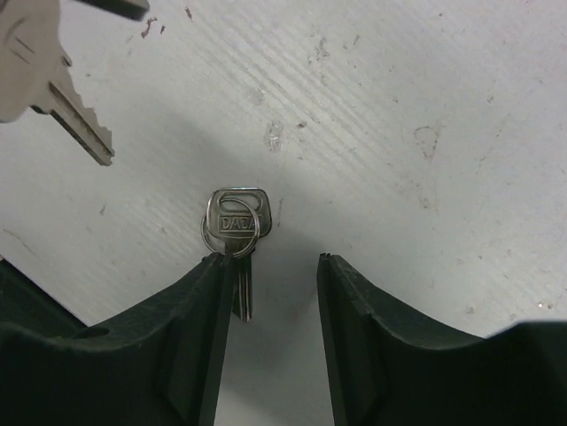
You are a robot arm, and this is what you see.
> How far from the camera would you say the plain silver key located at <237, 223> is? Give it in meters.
0.151 m.
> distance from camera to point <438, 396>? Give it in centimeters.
4.8 cm.
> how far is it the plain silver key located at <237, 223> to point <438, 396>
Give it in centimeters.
11.2 cm.
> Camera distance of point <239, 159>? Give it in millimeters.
149 mm.
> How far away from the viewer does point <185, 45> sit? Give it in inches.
5.7 in.
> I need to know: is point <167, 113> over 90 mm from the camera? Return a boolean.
True
